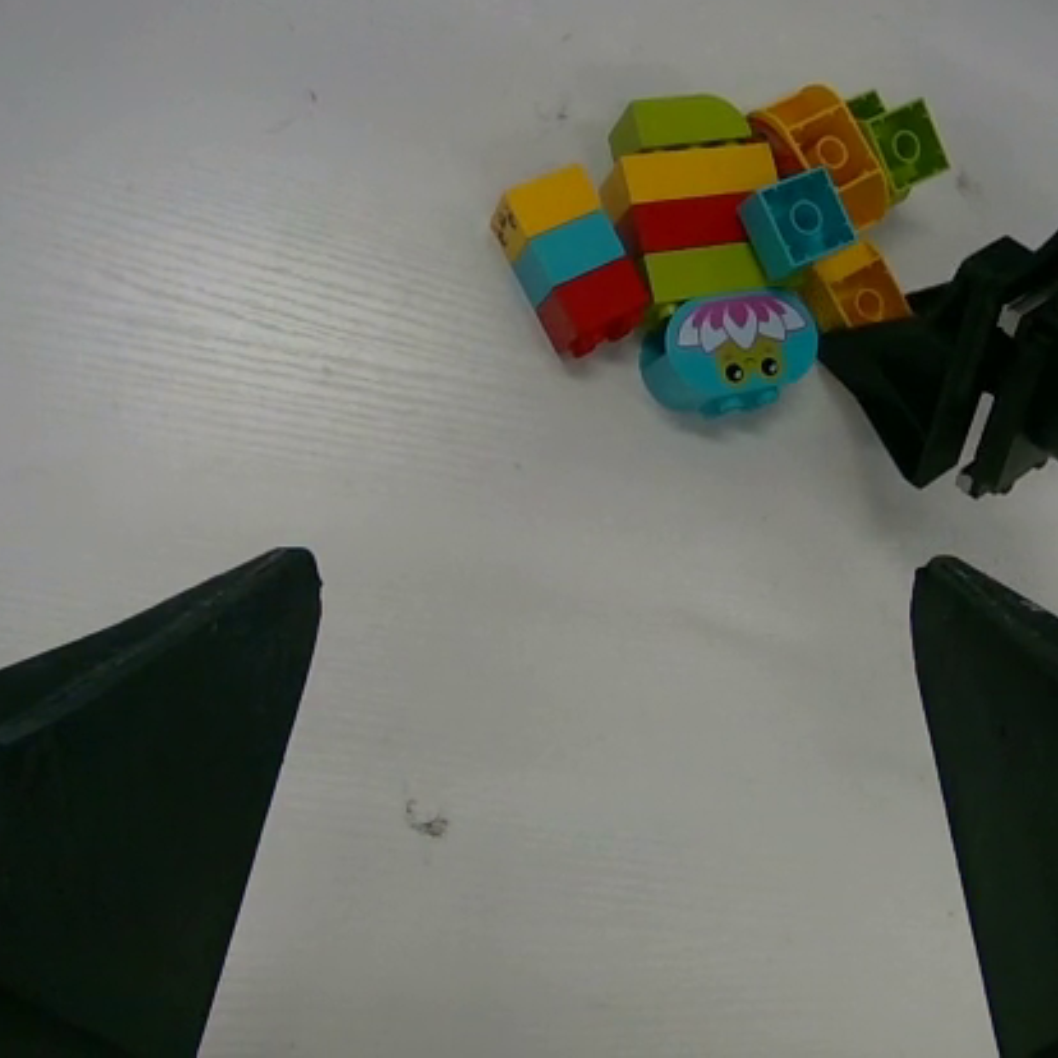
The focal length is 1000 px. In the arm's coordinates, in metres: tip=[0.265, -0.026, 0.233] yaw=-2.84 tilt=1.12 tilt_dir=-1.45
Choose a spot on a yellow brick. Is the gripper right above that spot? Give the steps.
Yellow brick: at (555, 200)
Where the gripper would land: (423, 627)
Gap right in the picture ≈ 0.035 m
Gap up in the picture ≈ 0.149 m
Picture right, in the arm's axes = (cos(yaw), sin(yaw)) = (cos(-2.84), sin(-2.84)) = (-0.955, -0.297)
Picture up, in the arm's axes = (-sin(yaw), cos(yaw)) = (0.297, -0.955)
Move = gap right * picture right + gap up * picture up = 0.035 * (-0.955, -0.297) + 0.149 * (0.297, -0.955) = (0.011, -0.153) m
Goal = tip + move = (0.265, -0.026) + (0.011, -0.153) = (0.276, -0.179) m
Length of the move = sqrt(0.011^2 + (-0.153)^2) = 0.153 m
Lined up (within 0.02 m)? 0.153 >= 0.02, so no
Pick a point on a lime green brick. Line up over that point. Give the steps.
Lime green brick: at (668, 123)
Where the gripper would land: (423, 627)
Gap right in the picture ≈ 0.077 m
Gap up in the picture ≈ 0.186 m
Picture right, in the arm's axes = (cos(yaw), sin(yaw)) = (cos(-2.84), sin(-2.84)) = (-0.955, -0.297)
Picture up, in the arm's axes = (-sin(yaw), cos(yaw)) = (0.297, -0.955)
Move = gap right * picture right + gap up * picture up = 0.077 * (-0.955, -0.297) + 0.186 * (0.297, -0.955) = (-0.018, -0.200) m
Goal = tip + move = (0.265, -0.026) + (-0.018, -0.200) = (0.247, -0.226) m
Length of the move = sqrt((-0.018)^2 + (-0.200)^2) = 0.201 m
Lined up before moving (within 0.02 m)? 0.201 >= 0.02, so no
